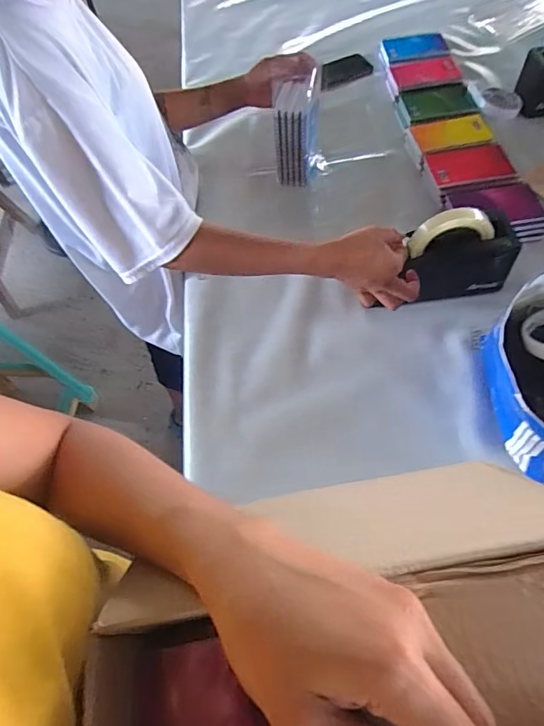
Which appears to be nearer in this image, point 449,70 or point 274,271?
point 274,271

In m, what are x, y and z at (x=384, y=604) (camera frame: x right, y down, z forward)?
(0.045, 0.096, 0.185)

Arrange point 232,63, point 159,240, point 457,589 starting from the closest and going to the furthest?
1. point 457,589
2. point 159,240
3. point 232,63

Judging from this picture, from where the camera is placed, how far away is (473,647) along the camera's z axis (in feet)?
0.720

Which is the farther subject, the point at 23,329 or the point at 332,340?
the point at 23,329

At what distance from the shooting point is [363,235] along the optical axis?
1.883ft

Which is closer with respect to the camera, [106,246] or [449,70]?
[106,246]

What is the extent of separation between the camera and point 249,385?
0.663 meters

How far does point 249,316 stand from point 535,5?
118.6cm

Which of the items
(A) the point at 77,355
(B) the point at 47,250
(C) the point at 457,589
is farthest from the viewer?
(B) the point at 47,250

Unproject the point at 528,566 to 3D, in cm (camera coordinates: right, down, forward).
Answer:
(13.0, 10.3, 23.5)

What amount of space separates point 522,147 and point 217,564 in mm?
1023

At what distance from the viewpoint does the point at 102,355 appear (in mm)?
2064

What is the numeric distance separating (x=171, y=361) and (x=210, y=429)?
862 mm

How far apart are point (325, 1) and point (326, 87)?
1.451ft

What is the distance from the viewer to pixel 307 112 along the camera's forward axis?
0.756 metres

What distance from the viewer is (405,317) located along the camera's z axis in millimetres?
692

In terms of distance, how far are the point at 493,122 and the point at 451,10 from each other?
567mm

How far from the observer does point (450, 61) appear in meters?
1.048

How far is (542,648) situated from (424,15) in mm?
1487

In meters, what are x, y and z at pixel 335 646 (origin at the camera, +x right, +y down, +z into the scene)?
(0.024, 0.105, 0.171)

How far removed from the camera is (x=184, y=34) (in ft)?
4.240

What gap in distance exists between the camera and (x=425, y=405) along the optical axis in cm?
61.4
